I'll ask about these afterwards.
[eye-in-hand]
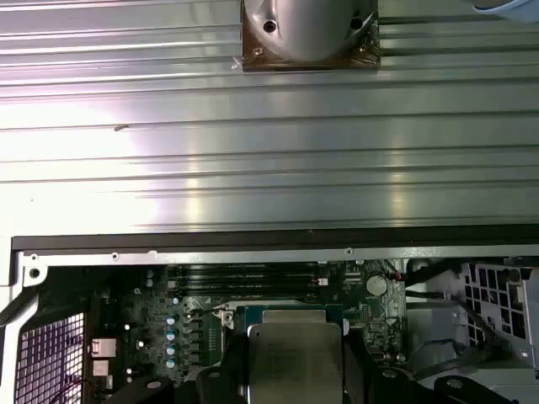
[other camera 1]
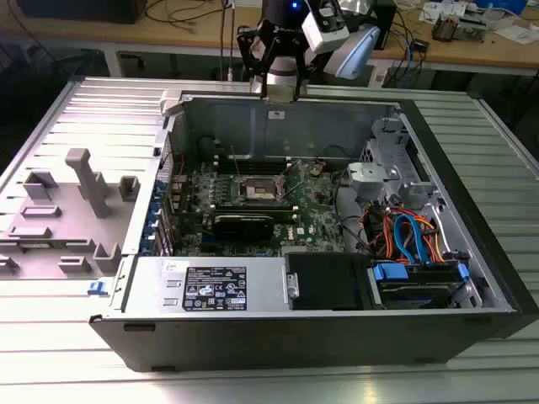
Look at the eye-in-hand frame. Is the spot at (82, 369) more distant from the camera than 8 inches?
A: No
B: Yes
B
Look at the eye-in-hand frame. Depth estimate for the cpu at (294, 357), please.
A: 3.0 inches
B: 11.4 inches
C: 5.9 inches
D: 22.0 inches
C
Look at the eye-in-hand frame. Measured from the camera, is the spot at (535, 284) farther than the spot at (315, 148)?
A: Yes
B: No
B
